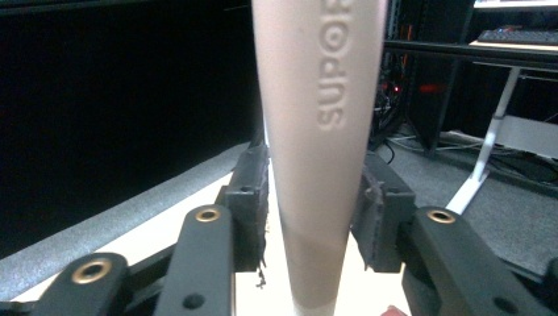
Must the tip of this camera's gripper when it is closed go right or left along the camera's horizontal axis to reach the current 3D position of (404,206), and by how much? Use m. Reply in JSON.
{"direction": "right", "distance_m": 0.024}

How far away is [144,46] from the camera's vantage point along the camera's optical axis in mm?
1103

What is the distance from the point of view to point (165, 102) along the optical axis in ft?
4.151

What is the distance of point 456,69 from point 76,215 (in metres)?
1.807

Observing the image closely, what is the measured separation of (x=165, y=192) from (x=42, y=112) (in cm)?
60.7

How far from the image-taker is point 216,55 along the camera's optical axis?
4.418 feet

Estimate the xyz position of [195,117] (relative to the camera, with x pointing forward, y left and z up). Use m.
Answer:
(1.414, 0.411, 0.197)

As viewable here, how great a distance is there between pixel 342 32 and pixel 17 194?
1364mm

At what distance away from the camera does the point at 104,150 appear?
3.838 ft

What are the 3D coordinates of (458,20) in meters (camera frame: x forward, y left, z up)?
(1.219, -0.774, 0.590)

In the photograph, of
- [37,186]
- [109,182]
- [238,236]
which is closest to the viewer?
[238,236]

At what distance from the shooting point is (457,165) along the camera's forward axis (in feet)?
5.492

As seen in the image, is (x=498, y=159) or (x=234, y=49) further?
(x=498, y=159)

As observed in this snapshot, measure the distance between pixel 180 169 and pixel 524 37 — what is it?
1533 mm

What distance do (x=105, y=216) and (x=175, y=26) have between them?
2.931 ft

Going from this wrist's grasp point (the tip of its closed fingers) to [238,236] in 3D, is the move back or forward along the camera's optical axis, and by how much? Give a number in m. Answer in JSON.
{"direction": "back", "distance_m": 0.035}

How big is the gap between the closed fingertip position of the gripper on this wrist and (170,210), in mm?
532

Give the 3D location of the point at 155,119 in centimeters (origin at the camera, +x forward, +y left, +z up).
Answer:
(126.9, 54.5, 17.1)

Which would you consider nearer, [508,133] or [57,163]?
[57,163]

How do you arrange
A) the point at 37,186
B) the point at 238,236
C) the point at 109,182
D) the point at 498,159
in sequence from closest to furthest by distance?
the point at 238,236, the point at 37,186, the point at 109,182, the point at 498,159

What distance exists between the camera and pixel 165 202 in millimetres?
1363

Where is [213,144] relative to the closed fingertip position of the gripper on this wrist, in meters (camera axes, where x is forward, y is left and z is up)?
(1.453, 0.362, 0.080)

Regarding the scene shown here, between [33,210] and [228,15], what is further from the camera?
[228,15]

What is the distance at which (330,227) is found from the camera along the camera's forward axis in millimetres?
80

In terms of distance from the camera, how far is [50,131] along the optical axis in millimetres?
1008

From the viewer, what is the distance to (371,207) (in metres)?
0.079

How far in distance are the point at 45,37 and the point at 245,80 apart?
2.790 ft
